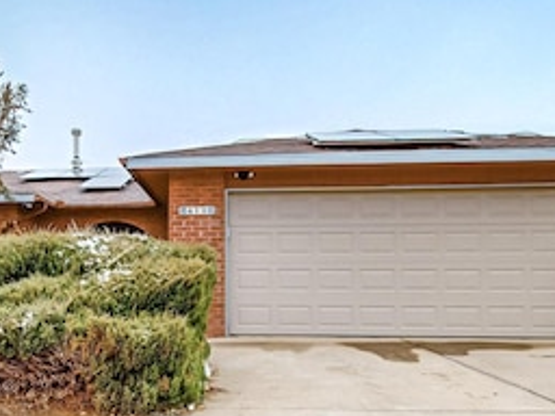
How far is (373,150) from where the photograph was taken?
8.48 metres

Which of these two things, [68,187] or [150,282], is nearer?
[150,282]

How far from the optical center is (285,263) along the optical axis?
8429 mm

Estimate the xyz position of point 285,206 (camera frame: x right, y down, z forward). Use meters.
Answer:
(0.05, 0.02, 8.55)

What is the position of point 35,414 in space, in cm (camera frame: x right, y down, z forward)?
(-169, 145, 363)

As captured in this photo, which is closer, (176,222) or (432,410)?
(432,410)

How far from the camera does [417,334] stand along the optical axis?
27.9 feet

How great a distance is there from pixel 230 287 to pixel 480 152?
369cm

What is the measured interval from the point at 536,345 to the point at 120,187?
9628 millimetres

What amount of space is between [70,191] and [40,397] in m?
11.0

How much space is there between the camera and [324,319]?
8.35m

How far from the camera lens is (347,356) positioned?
6.61 meters

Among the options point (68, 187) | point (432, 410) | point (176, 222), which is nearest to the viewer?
point (432, 410)

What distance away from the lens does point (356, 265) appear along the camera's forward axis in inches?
336

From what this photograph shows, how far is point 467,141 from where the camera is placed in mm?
8854

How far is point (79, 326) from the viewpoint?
369 cm

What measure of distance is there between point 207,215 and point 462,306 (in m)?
3.84

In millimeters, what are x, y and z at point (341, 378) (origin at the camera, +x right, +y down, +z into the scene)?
(558, 1581, 5305)

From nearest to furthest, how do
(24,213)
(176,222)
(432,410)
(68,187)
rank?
(432,410) < (176,222) < (24,213) < (68,187)

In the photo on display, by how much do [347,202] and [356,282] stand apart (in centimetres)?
116

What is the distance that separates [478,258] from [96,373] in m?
6.41

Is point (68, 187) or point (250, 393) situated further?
point (68, 187)

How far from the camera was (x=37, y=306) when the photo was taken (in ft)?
12.7
